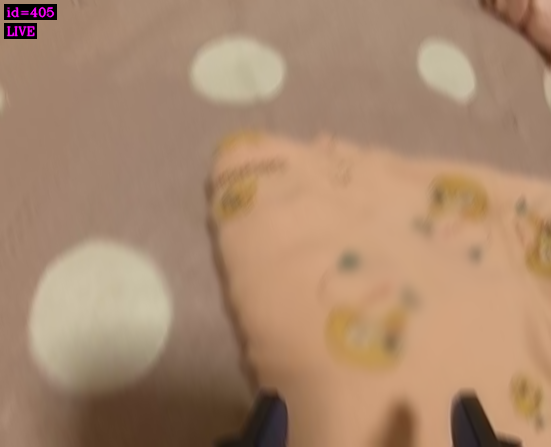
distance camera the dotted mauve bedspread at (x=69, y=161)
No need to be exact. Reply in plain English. 205 millimeters, roughly.
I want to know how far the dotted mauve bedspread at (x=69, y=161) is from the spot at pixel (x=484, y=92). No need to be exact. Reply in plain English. ~342 millimeters
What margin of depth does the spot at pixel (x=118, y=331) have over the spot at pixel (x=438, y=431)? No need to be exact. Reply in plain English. Around 25 millimeters, I think.
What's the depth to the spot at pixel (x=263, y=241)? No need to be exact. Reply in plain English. 174 millimeters or so.
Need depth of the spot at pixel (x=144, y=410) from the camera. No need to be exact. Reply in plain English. I'd say 139 millimeters.
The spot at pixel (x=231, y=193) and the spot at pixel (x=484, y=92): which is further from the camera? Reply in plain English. The spot at pixel (x=484, y=92), by depth.
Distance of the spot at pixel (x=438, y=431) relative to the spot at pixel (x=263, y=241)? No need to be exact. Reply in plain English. Somewhere around 103 millimeters.
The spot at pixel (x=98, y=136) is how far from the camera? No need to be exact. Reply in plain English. It's roughly 220 millimeters from the lens.
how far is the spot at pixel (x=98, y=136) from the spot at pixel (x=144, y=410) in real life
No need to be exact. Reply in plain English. About 151 millimeters, straight-line.
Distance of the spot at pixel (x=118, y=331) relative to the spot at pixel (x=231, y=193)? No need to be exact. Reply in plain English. Straight line: 79 millimeters.
